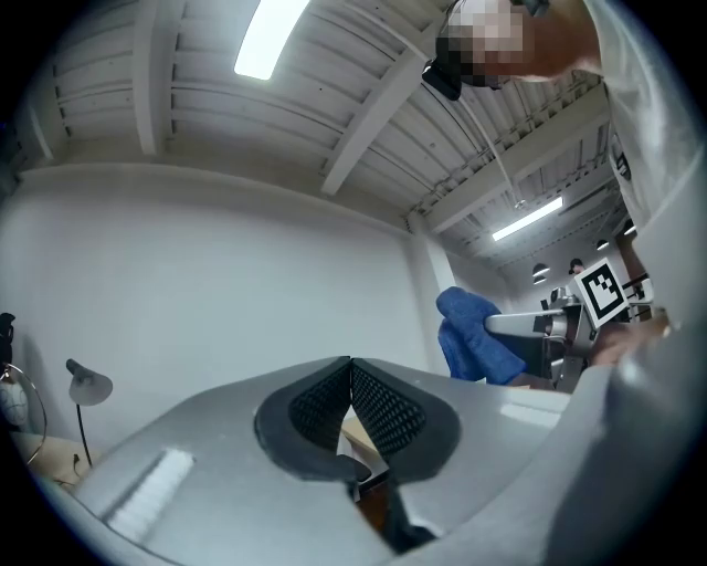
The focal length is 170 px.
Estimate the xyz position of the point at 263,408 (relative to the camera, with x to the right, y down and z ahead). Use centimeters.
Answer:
(-3.5, 4.9, 5.1)

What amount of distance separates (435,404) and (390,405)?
0.077ft

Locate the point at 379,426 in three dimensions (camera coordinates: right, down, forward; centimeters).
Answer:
(1.4, 8.1, 7.6)

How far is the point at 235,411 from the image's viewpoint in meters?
0.05

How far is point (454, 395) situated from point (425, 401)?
1.5 centimetres

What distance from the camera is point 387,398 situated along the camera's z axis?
7.2cm

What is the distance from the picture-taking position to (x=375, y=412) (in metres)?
0.08

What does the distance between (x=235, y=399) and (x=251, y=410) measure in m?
0.01

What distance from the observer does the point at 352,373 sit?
0.10m

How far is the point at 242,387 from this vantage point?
6.0cm

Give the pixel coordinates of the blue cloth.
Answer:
[475, 341]

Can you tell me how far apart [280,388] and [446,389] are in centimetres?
7.7

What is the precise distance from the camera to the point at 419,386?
0.227ft

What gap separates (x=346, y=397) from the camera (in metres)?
0.10

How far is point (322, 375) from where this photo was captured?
0.265 feet
